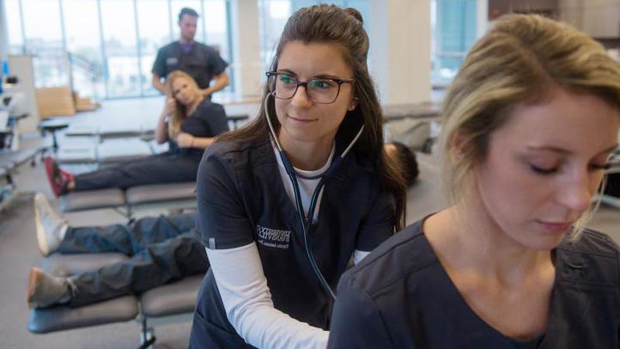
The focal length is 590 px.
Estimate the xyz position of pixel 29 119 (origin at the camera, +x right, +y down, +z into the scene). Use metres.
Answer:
(-4.56, -0.89, 9.67)

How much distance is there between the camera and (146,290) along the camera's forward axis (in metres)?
2.33

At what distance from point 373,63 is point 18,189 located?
5384 mm

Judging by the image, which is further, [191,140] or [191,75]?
[191,75]

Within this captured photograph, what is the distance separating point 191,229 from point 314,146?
1767mm

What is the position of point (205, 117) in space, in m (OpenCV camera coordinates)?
(-0.68, -0.37, 3.87)

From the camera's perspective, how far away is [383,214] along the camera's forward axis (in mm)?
1297

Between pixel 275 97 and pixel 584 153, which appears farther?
pixel 275 97

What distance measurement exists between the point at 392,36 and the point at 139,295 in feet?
15.2

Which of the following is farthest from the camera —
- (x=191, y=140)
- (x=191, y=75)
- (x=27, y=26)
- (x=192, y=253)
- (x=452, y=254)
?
(x=27, y=26)

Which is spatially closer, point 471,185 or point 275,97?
point 471,185

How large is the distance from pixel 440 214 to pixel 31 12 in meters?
14.1

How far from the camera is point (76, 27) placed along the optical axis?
13.4 m

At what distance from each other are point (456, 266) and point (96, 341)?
2.51 meters

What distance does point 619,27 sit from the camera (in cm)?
1138

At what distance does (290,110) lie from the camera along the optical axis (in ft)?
3.86

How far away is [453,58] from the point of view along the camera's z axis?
44.3ft

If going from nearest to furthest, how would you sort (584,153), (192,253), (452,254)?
(584,153) < (452,254) < (192,253)

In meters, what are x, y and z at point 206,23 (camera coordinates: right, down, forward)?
(-2.53, -3.69, 14.53)

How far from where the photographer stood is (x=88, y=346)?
281 centimetres

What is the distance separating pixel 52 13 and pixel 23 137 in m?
5.17

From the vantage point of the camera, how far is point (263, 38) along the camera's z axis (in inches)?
588

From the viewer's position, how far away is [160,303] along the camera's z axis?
220 centimetres
